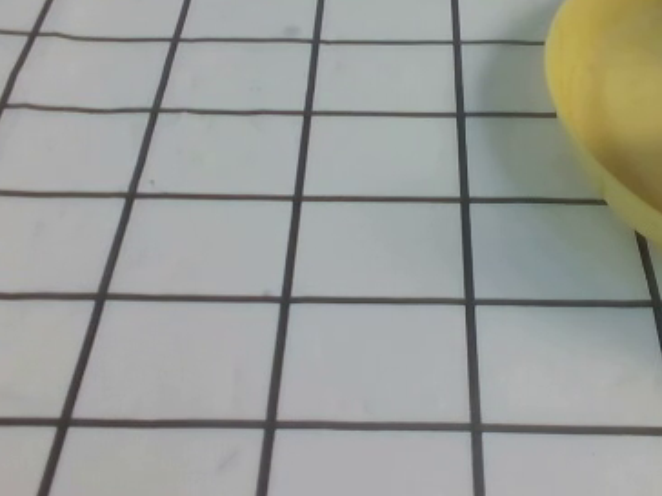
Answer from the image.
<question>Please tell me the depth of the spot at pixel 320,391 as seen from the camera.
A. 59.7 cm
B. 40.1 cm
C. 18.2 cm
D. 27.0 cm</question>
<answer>D</answer>
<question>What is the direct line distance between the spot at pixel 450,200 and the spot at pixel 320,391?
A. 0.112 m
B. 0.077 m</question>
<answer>B</answer>
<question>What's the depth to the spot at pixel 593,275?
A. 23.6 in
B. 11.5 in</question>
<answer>B</answer>
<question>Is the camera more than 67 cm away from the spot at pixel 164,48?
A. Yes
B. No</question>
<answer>B</answer>
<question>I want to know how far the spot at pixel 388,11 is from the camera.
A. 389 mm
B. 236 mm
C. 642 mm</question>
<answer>A</answer>
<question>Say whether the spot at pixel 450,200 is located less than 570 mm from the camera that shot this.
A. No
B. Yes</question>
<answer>B</answer>
